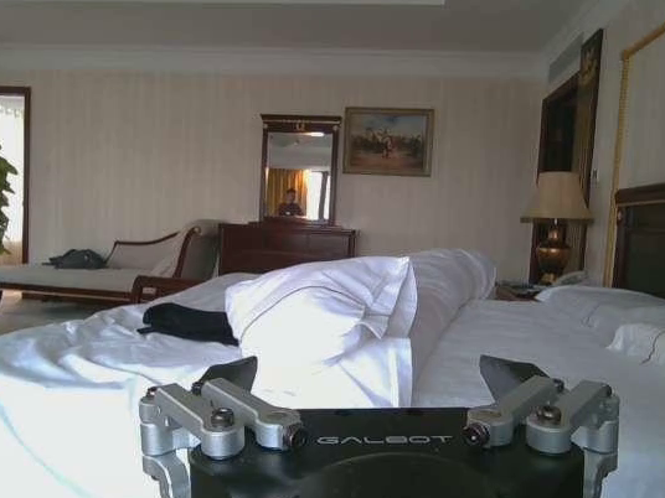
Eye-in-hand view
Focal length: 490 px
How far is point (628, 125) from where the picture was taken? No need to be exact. 257 centimetres
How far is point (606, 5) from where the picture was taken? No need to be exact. 294 centimetres
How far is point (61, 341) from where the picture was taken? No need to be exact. 111 centimetres
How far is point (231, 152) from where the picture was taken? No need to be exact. 445 centimetres
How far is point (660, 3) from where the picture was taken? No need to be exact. 233 centimetres
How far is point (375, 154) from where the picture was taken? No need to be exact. 429 centimetres
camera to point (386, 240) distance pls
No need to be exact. 433 centimetres
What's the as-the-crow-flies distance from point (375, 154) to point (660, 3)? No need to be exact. 234 centimetres
